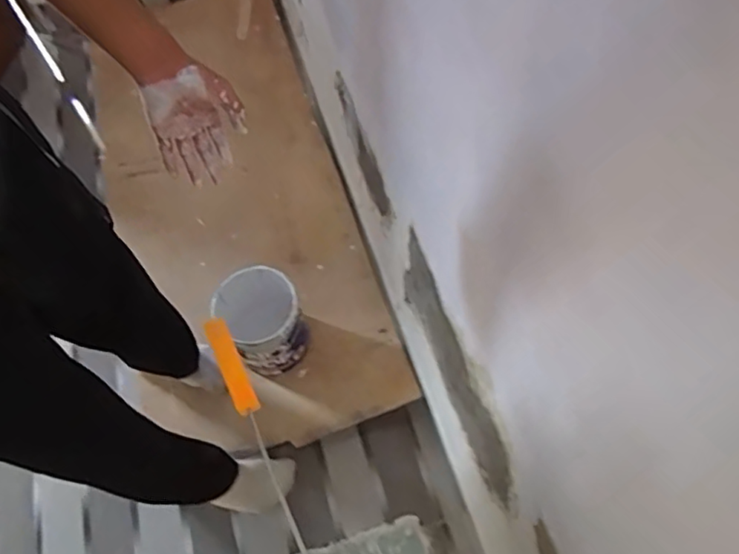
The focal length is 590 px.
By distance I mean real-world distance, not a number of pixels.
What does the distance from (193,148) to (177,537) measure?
90.3 centimetres

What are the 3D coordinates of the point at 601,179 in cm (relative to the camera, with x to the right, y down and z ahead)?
(14.6, -6.1, 37.7)

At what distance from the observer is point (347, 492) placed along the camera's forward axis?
1265 millimetres

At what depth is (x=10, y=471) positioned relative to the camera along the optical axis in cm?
132.5

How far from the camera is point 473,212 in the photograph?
61.0cm

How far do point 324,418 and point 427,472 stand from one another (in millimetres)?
258

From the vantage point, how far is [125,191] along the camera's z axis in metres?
1.68

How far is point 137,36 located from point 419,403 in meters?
0.99

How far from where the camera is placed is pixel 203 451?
4.069 feet

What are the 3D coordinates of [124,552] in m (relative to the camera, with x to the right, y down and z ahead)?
(-0.524, 0.589, 1.228)

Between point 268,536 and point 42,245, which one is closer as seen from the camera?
point 42,245

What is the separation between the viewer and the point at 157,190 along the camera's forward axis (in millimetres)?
1674

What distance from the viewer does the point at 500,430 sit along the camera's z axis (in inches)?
29.72

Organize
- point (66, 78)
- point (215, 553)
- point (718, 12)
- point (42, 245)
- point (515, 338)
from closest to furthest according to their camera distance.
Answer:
point (718, 12) < point (515, 338) < point (42, 245) < point (215, 553) < point (66, 78)

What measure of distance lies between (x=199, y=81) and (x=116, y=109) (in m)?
1.60

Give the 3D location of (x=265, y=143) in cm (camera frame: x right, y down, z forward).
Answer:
(-32.3, -41.3, 183.2)

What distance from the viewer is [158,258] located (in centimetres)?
155.3

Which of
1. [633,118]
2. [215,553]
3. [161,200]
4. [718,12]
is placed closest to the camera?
[718,12]

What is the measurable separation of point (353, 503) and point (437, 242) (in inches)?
27.72

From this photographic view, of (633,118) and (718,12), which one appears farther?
(633,118)

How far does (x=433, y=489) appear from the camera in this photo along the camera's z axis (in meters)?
1.24

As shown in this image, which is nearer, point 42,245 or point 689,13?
point 689,13

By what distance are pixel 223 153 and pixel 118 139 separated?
135.7cm
